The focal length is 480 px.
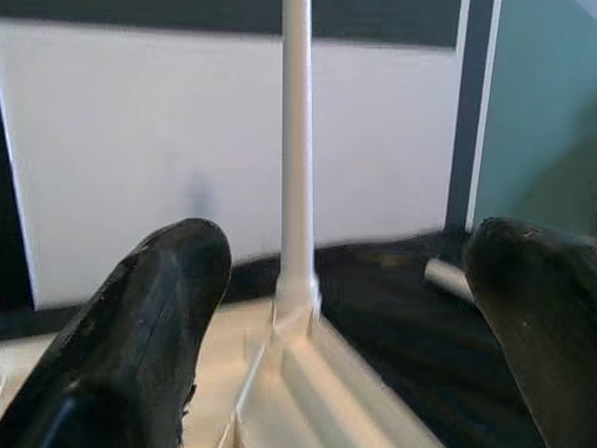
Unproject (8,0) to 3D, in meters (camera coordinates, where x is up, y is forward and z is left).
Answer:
(0.248, 0.531, 0.321)

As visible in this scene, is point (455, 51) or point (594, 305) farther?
point (455, 51)

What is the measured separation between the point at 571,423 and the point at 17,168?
64.7 cm

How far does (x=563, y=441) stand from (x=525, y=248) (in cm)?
3.0

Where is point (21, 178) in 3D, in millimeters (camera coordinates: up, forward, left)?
(55, 587, 336)

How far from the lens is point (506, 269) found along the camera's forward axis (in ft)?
0.280

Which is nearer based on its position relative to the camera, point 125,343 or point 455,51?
point 125,343

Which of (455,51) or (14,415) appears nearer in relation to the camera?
(14,415)

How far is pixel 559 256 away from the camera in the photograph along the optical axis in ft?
0.240

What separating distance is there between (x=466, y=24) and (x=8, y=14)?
81.3 centimetres

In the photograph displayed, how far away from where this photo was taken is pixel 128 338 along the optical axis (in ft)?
0.203

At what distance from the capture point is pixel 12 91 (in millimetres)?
558

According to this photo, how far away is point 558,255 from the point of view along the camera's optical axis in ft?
0.241

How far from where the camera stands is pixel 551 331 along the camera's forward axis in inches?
2.83

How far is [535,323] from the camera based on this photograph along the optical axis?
76 mm

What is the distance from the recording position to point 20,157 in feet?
1.900

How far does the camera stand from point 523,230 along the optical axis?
85 millimetres

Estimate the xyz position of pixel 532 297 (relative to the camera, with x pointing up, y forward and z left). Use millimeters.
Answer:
(-12, 76, -38)

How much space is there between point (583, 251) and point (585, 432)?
1.02 inches

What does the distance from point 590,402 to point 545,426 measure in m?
0.013

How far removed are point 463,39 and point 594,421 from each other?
1013mm
